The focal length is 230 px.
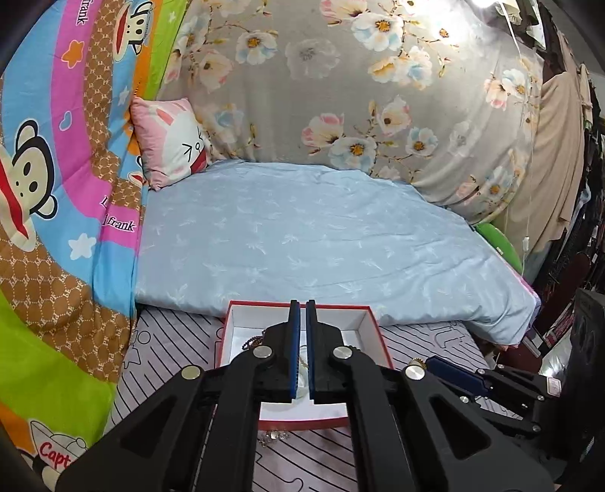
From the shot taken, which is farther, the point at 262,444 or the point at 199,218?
the point at 199,218

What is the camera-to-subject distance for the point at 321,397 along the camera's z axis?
0.07 metres

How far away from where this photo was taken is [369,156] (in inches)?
39.82

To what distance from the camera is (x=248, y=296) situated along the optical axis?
0.39 meters

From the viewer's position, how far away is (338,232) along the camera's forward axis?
628 mm

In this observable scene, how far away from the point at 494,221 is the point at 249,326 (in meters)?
1.33

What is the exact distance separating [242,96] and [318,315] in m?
0.90

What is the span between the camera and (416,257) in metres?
0.58

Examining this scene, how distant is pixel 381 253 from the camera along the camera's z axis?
57.7 cm

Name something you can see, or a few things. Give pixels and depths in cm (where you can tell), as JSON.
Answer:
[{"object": "box", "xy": [374, 329], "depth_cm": 33.7}, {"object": "ring", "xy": [417, 362]}, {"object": "sparkly trinket", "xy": [274, 435], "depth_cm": 22.4}]

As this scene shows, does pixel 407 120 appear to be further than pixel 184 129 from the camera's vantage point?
Yes

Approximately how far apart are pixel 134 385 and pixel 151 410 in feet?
1.01

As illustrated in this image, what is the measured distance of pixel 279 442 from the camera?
21.7 cm

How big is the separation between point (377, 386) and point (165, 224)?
598 millimetres

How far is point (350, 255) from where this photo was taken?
54.4 cm

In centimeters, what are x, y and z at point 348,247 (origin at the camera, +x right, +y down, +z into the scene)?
(11.5, 0.3, 57.3)

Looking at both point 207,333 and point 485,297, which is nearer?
point 207,333

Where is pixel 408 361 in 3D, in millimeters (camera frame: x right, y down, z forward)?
(186, 204, 344)
